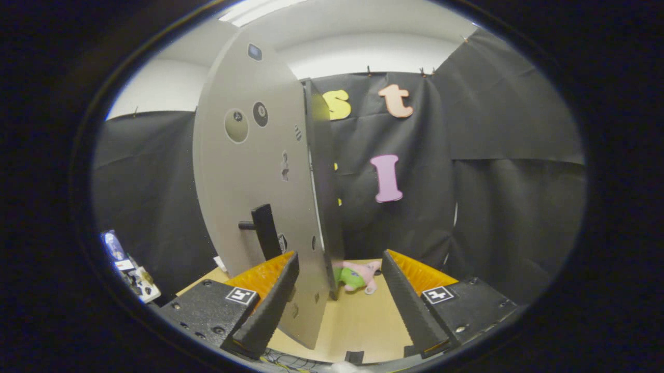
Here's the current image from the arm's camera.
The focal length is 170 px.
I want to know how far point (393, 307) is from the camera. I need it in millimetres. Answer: Roughly 493 mm.
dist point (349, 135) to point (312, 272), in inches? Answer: Straight line: 35.7 in.
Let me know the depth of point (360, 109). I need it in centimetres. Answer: About 97.8 cm from the camera.
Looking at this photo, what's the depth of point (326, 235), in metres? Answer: Approximately 0.508 m.
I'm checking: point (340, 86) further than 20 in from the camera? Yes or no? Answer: yes
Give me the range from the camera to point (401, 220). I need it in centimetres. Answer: 104.4 cm.
